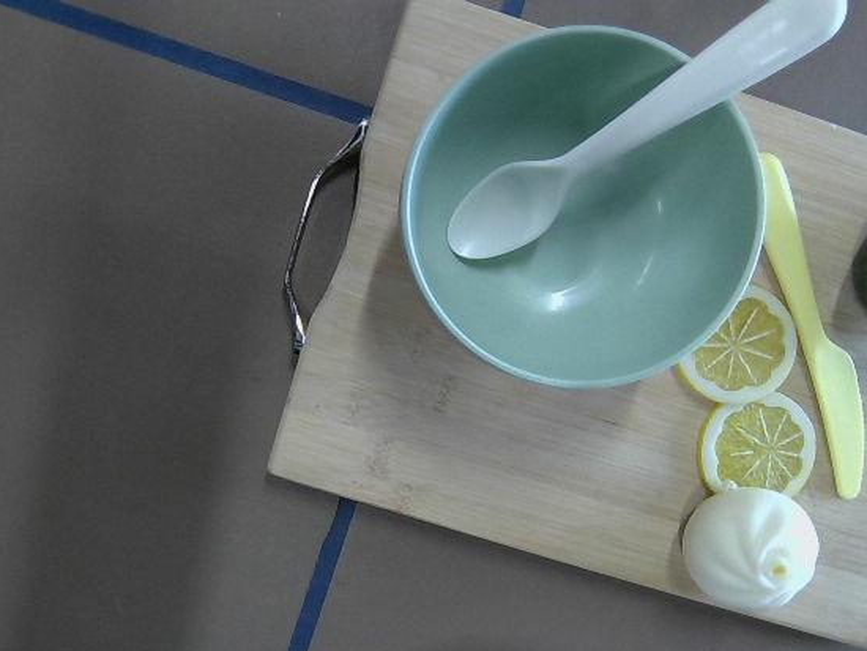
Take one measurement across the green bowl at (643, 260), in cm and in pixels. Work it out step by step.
Actual size ≈ 13.5 cm
Edges: (457, 83), (709, 335)
Size in the image = √((709 − 457)² + (335 − 83)²) = 356 px
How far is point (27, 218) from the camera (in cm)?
34.8
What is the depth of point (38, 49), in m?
0.343
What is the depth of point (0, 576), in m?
0.360
